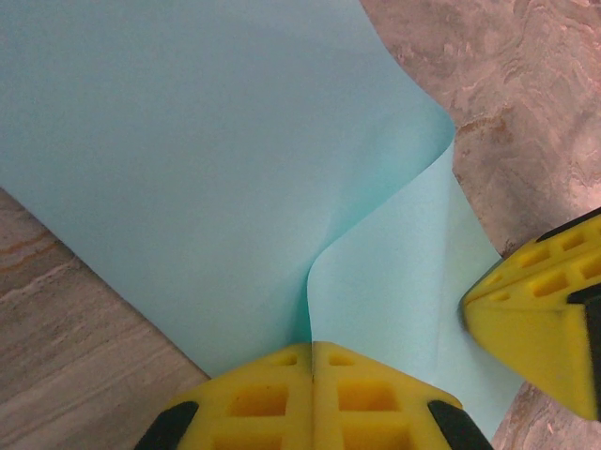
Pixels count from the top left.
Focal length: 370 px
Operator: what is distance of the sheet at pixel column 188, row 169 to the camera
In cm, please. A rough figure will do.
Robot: Somewhere near 8 cm.
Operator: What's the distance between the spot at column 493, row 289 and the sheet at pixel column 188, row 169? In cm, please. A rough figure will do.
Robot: Close to 10 cm.
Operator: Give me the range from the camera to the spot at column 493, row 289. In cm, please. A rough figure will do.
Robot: Close to 12 cm.
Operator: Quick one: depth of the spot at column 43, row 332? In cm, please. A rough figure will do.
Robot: About 7 cm from the camera.
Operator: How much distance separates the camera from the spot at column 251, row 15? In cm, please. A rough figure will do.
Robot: Close to 9 cm.
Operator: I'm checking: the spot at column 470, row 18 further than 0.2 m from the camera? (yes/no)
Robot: no
